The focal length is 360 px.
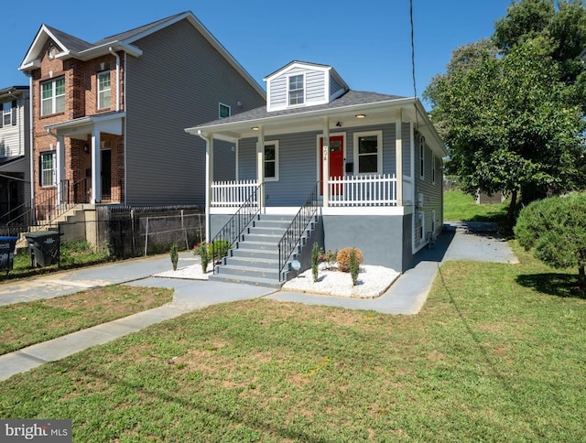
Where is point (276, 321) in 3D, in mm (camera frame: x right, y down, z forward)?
(-242, 1512, 5492)

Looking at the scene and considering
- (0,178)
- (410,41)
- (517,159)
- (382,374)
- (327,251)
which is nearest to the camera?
(382,374)

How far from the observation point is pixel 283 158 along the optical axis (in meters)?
13.1

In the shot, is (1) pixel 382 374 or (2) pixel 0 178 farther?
(2) pixel 0 178

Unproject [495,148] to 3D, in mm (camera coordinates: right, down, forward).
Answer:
(8631, -3098, 15500)

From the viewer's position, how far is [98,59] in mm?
14914

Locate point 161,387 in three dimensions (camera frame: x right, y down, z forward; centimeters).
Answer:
(-126, 160, 350)

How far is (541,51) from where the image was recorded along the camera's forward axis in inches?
671

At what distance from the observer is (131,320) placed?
5672 millimetres

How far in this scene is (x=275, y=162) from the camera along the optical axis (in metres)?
13.2

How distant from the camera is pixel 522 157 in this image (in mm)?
14812

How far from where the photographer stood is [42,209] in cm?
1616

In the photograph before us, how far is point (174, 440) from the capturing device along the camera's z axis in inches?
107

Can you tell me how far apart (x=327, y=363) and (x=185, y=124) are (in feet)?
50.3

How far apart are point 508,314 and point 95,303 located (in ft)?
23.4

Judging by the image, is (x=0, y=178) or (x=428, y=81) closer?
(x=0, y=178)

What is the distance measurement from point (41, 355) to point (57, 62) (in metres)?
15.9

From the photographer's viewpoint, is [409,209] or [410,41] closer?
[410,41]

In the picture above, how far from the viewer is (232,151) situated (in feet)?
64.8

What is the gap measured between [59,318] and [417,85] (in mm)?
8277

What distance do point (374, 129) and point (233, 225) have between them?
17.8 ft

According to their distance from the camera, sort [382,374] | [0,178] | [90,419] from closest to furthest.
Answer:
[90,419] < [382,374] < [0,178]

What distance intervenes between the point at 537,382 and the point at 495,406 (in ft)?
2.46
